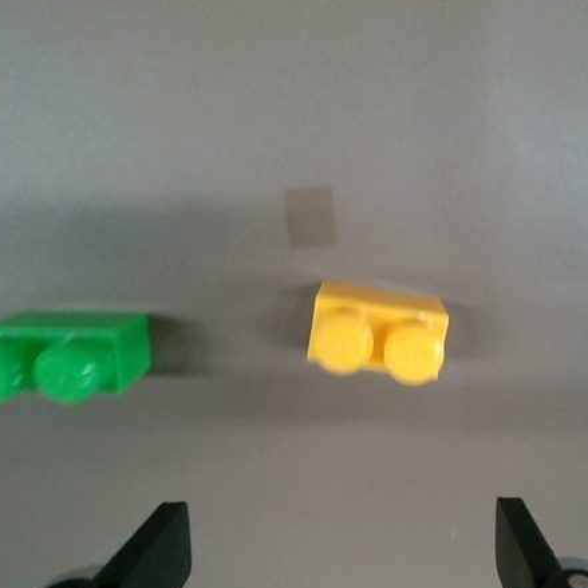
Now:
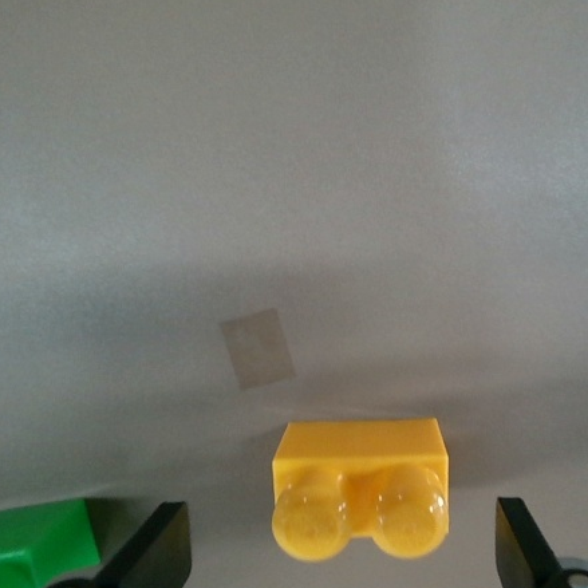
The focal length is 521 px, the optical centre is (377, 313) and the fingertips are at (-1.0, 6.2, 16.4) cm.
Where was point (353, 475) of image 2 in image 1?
[375, 319]
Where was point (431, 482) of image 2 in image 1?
[434, 331]
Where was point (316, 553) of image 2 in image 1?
[343, 364]
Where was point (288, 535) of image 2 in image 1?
[322, 348]
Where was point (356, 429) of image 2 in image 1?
[378, 292]
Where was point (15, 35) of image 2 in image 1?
out of view
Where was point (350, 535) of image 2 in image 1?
[367, 359]
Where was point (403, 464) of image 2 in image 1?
[414, 316]
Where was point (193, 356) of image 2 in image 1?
[256, 213]
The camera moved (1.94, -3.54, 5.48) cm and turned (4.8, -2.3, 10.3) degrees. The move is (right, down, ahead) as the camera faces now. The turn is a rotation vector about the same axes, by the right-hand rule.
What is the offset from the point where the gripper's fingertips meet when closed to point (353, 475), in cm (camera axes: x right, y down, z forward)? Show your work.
In image 1: (375, 319)
Lens distortion: small
Corrected for the turn = (375, 319) rotated by (-4.8, 2.3, -10.3) degrees = (401, 361)
Parallax in y = 361 - 475 = -114 px
Pixels from centre = 361 - 313 = 48 px
Depth = (focal length · move down - pixels from centre · move ahead) / parallax = (521 · (-3.54) - 48 · 5.48) / (-114) = (-1844.34 - 263.04) / (-114) = -2107.38 / (-114) = 18.5 cm
Right of the camera = (x - centre x) · depth / focal length = (353 - 377) · 18.5 / 521 = -0.9 cm
Down from the camera = (y - centre y) · depth / focal length = (475 - 313) · 18.5 / 521 = 5.8 cm
Offset = (right, down, depth) - fingertips = (-0.9, 5.8, 18.5) - (-1.0, 6.2, 16.4) = (0.1, -0.4, 2.1) cm
If I closed now, would that point be between the fingertips? no
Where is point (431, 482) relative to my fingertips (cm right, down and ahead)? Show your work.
In image 1: (434, 331)
Lens distortion: small
Corrected for the turn = (434, 331) rotated by (-4.8, 2.3, -10.3) degrees = (462, 362)
Parallax in y = 362 - 482 = -120 px
Pixels from centre = 362 - 313 = 49 px
Depth = (focal length · move down - pixels from centre · move ahead) / parallax = (521 · (-3.54) - 49 · 5.48) / (-120) = (-1844.34 - 268.52) / (-120) = -2112.86 / (-120) = 17.6 cm
Right of the camera = (x - centre x) · depth / focal length = (431 - 377) · 17.6 / 521 = 1.8 cm
Down from the camera = (y - centre y) · depth / focal length = (482 - 313) · 17.6 / 521 = 5.7 cm
Offset = (right, down, depth) - fingertips = (1.8, 5.7, 17.6) - (-1.0, 6.2, 16.4) = (2.8, -0.5, 1.2) cm
If I closed now, would that point be between the fingertips? maybe
